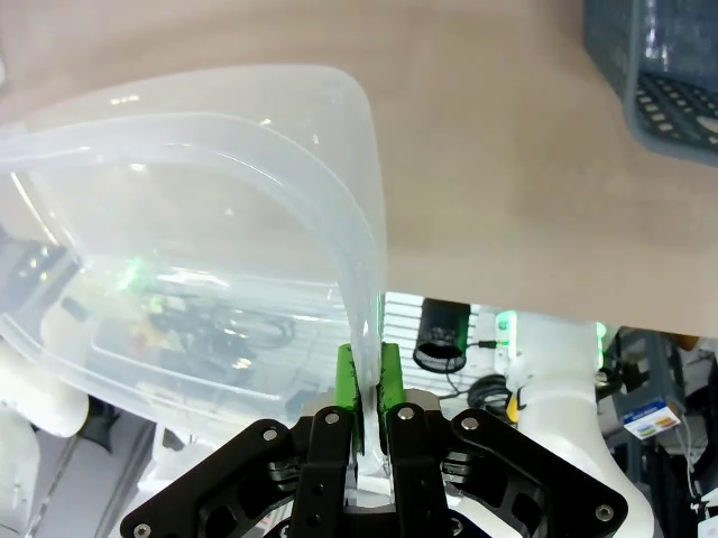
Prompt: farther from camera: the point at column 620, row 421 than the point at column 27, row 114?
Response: yes

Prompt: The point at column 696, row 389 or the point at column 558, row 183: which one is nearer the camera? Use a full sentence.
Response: Comparing the point at column 696, row 389 with the point at column 558, row 183, the nearer to the camera is the point at column 558, row 183.

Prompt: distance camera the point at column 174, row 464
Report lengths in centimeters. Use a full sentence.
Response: The picture puts the point at column 174, row 464 at a depth of 88.2cm.

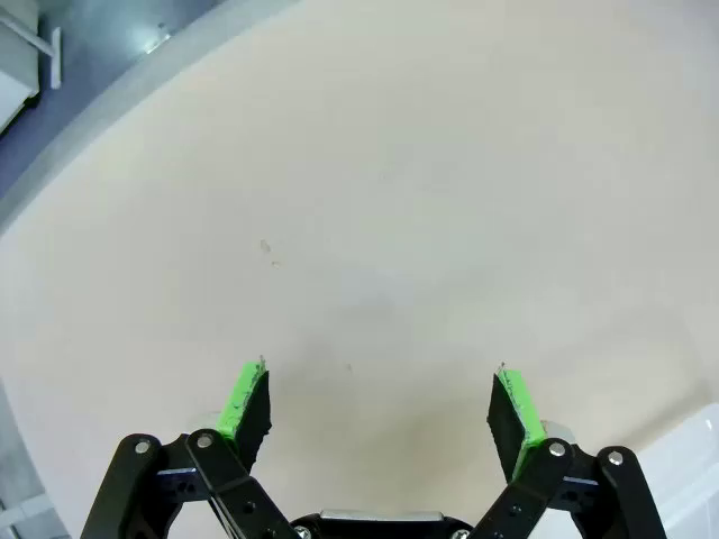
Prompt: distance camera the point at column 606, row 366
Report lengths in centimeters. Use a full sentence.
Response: The picture puts the point at column 606, row 366 at a depth of 21.8cm.

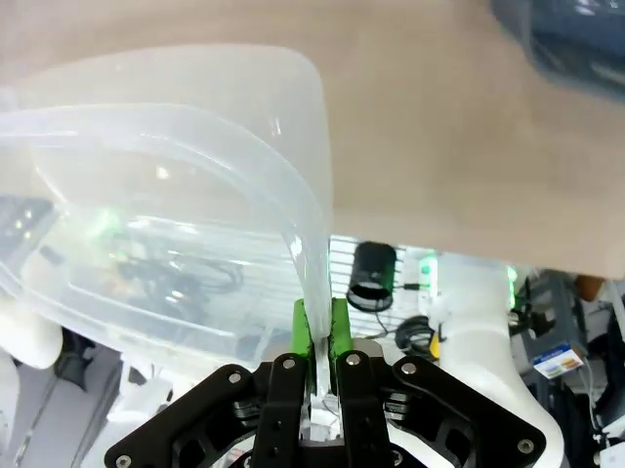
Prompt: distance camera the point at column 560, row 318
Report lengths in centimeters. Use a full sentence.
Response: The picture puts the point at column 560, row 318 at a depth of 128.3cm.

